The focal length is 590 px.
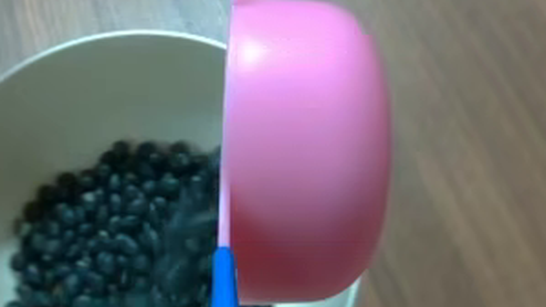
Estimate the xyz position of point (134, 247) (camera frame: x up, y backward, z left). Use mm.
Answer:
(-41, -260, 62)

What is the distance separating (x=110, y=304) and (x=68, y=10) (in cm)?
21.5

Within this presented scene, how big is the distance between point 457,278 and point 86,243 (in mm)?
192

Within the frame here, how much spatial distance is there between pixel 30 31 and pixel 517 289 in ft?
1.063

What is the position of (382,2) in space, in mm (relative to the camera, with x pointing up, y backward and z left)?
(102, -401, -73)

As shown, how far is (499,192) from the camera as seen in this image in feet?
1.133

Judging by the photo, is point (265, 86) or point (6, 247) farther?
point (6, 247)

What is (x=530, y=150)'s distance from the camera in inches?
14.14

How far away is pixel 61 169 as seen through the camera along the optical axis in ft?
0.901

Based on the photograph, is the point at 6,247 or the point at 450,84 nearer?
the point at 6,247

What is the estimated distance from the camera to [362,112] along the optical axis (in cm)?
12.7

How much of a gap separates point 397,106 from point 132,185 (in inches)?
6.77

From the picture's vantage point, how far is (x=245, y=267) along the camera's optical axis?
128 millimetres

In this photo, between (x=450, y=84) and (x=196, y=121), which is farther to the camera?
(x=450, y=84)

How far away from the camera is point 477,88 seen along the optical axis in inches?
14.81

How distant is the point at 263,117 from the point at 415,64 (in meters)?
0.279

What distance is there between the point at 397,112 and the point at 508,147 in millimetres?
67

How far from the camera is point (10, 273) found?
251mm

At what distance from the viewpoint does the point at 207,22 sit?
382mm

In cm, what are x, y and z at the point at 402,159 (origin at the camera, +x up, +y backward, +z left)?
(-0.3, -35.0, -7.4)

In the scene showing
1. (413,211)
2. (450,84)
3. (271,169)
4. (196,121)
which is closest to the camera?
(271,169)

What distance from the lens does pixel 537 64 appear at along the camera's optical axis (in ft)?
1.271

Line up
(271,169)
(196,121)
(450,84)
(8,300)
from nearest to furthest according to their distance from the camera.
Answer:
1. (271,169)
2. (8,300)
3. (196,121)
4. (450,84)
